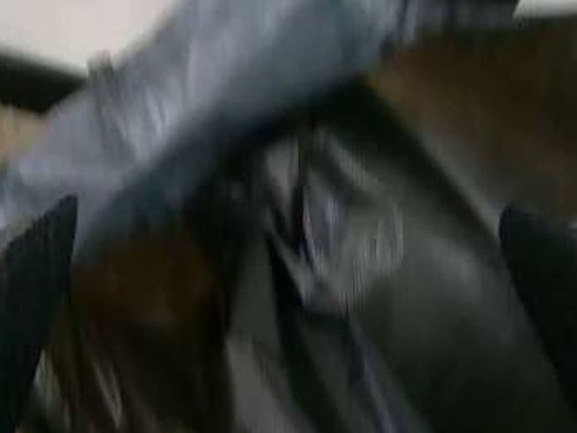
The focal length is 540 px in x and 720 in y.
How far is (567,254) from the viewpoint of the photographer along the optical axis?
0.11 meters

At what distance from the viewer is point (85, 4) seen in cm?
49.8

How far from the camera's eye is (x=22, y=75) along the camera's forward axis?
51.8 cm

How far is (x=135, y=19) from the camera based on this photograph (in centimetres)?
51.8

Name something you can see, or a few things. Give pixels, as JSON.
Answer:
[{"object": "bag", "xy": [295, 345]}]

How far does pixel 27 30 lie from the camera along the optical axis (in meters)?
0.50

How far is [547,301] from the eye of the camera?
0.366 feet
